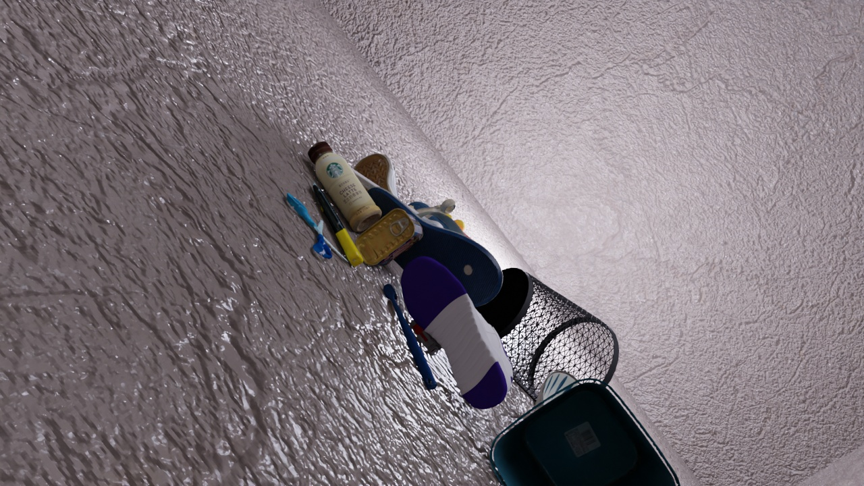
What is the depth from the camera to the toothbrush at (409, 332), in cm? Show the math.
Edges: (386, 284), (432, 389)
Physical span across the line of sight ≈ 16.5 cm
Span in the image = sqrt((432 - 386)^2 + (389 - 284)^2) = 115 px
Focal length ≈ 620 px
Distance from the camera = focal length * physical span / span in the image = 620 * 16.5 / 115 = 89.0 cm
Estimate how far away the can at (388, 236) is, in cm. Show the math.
Edges: (363, 262), (417, 221)
Physical span across the line of sight ≈ 10.6 cm
Span in the image = sqrt((417 - 363)^2 + (262 - 221)^2) = 68 px
Distance from the camera = focal length * physical span / span in the image = 620 * 10.6 / 68 = 96.6 cm
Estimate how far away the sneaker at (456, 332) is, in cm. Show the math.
Edges: (411, 260), (502, 402)
Physical span across the line of sight ≈ 25.2 cm
Span in the image = sqrt((502 - 411)^2 + (402 - 260)^2) = 169 px
Distance from the camera = focal length * physical span / span in the image = 620 * 25.2 / 169 = 92.4 cm
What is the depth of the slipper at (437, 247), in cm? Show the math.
Edges: (370, 196), (501, 271)
Physical span across the line of sight ≈ 24.8 cm
Span in the image = sqrt((501 - 370)^2 + (271 - 196)^2) = 151 px
Distance from the camera = focal length * physical span / span in the image = 620 * 24.8 / 151 = 101.8 cm
